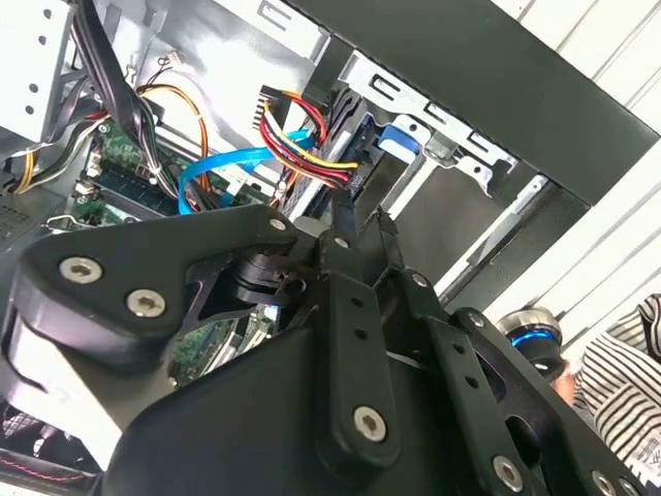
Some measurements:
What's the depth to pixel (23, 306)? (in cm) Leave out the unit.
6.3
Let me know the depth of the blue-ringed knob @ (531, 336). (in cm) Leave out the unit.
41.7
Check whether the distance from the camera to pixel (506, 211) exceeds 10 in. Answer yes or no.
No.
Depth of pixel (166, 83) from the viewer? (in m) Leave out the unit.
0.310
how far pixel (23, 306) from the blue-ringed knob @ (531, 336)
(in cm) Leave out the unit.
44.4
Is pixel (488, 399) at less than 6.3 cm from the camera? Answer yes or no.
No.
